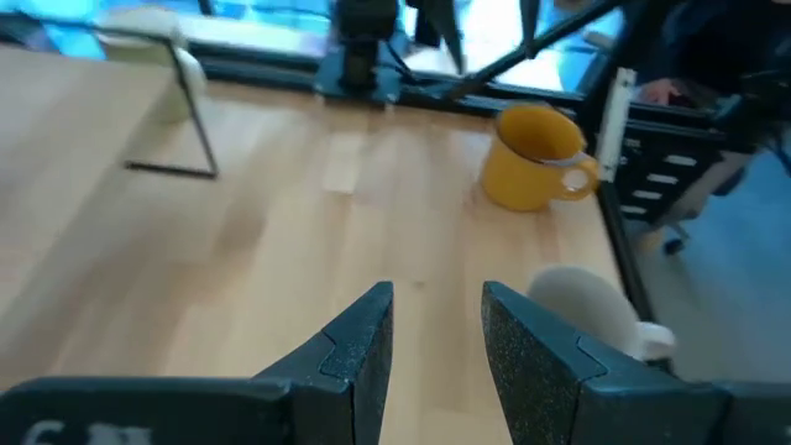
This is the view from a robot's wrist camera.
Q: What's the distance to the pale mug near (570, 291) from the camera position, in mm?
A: Approximately 375 mm
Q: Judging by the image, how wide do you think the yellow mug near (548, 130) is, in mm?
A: Approximately 123 mm
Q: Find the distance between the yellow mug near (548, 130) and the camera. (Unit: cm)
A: Approximately 50.9 cm
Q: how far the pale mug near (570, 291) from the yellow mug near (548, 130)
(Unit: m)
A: Approximately 0.229 m
